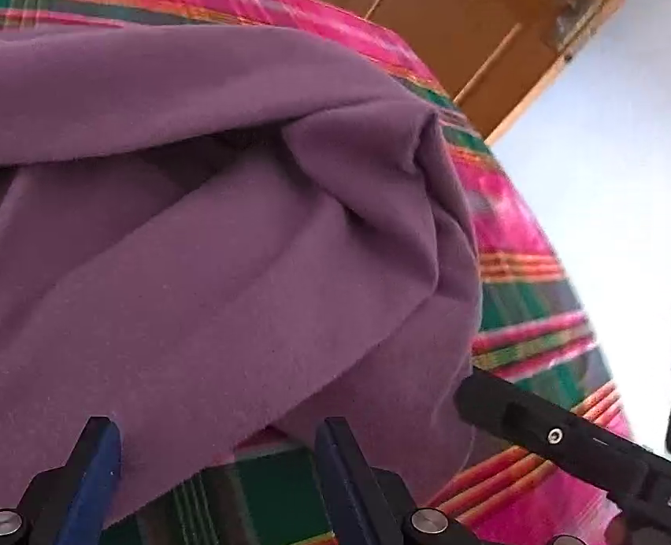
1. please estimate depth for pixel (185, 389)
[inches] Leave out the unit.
5.7
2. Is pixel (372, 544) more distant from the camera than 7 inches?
No.
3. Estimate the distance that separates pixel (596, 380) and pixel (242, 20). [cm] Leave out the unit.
48.9
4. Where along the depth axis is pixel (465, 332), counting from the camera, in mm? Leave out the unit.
200
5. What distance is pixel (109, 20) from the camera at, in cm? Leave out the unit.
31.3
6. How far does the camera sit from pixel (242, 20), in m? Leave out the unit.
0.433
